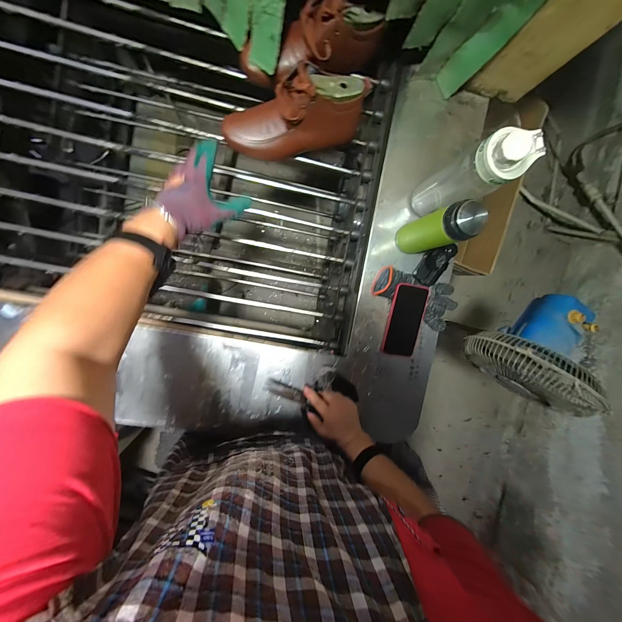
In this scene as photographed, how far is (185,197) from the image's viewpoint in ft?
1.206

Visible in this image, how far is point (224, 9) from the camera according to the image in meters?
0.466

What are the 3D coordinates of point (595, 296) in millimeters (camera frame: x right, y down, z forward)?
(1199, -59, 1113)

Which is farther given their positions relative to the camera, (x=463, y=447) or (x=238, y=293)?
(x=463, y=447)

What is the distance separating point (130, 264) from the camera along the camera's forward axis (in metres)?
0.295

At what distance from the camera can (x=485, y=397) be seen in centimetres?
151.6

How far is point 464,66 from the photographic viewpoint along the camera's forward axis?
0.496m

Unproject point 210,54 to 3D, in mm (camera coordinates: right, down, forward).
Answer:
(-298, -761, 785)

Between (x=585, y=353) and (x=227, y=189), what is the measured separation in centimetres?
174.1

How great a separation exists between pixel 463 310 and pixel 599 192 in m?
0.677

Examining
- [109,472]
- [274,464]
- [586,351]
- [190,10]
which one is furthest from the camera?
[586,351]

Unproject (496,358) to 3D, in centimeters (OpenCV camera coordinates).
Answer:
(39.6, 10.1, 56.4)

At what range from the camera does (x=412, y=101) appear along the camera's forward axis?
1.807ft

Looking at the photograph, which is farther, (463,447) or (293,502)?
(463,447)

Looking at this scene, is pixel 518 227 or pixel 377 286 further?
pixel 518 227

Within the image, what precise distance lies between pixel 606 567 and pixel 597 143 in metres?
1.682

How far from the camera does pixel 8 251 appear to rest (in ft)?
1.984

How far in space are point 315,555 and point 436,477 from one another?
65.31 inches

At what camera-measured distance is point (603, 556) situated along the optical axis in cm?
104.3

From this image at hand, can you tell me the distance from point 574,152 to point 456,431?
1484 mm

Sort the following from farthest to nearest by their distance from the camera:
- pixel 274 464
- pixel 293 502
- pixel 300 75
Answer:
pixel 300 75 > pixel 274 464 > pixel 293 502

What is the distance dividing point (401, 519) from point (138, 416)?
0.514 m

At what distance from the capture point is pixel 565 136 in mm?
1217
